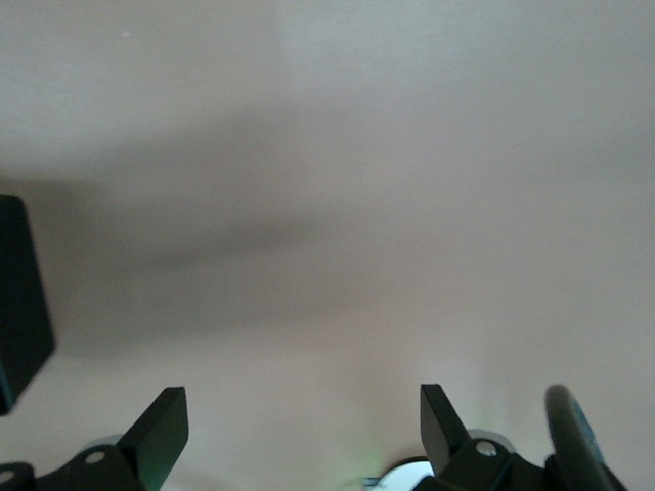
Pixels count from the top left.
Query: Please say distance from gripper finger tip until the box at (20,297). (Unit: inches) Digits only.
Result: 17.6
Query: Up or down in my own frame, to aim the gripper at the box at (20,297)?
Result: down
